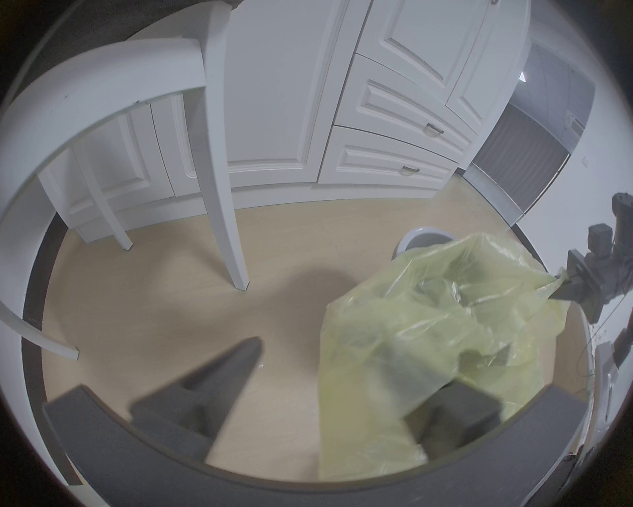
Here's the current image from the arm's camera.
Of pixel (198,327) and pixel (370,219), the more distant from the viewpoint is pixel (370,219).
Relative to the camera, pixel (408,202) sits at a depth of 75.6 centimetres.
Along the camera's viewing axis, pixel (185,244) is 37.7 centimetres out.
